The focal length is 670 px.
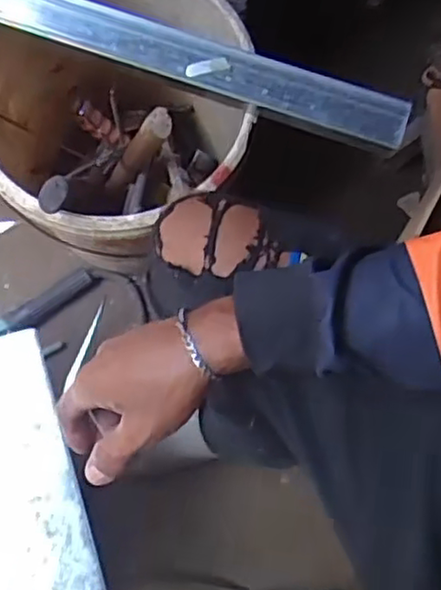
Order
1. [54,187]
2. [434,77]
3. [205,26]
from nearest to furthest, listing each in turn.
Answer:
[54,187]
[205,26]
[434,77]

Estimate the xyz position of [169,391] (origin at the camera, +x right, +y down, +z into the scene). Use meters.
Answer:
(-0.032, 0.060, 0.418)

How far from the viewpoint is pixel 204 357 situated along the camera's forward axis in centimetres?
41.1

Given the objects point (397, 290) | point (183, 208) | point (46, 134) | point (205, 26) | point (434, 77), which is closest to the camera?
point (397, 290)

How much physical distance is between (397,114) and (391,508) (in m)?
0.380

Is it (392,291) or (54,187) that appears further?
(54,187)

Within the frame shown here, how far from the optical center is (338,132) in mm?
643

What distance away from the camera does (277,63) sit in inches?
25.35

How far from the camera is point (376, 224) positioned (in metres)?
1.052

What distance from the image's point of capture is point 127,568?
909mm

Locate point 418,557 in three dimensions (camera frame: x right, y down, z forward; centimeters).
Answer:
(12.0, 16.0, 42.2)

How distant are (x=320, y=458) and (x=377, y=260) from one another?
13.4cm

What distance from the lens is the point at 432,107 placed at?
87.8 centimetres

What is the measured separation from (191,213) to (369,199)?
601mm

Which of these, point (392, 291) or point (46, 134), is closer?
point (392, 291)

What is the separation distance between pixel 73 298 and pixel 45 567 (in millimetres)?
419

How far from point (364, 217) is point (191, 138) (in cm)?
29.4

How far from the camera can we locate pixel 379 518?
431 millimetres

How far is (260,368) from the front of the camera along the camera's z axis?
419mm

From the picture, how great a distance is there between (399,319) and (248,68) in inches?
13.37

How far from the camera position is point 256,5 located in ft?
3.918

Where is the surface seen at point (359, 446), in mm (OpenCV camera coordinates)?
(88, 96, 436)

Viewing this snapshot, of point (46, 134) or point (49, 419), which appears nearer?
point (49, 419)
